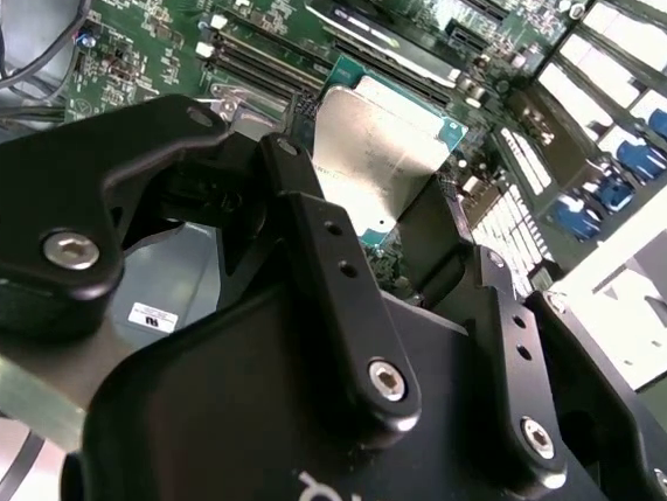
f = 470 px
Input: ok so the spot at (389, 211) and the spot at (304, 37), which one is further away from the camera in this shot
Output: spot at (304, 37)
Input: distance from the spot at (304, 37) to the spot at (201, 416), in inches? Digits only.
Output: 11.4
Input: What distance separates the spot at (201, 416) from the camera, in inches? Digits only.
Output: 2.4
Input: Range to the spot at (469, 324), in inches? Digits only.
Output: 4.2
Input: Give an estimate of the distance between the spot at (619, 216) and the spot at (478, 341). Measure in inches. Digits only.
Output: 6.5
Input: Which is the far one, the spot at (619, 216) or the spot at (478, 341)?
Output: spot at (619, 216)
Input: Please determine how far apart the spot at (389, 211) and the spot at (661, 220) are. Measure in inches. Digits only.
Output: 5.3
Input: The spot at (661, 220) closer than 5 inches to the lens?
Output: no
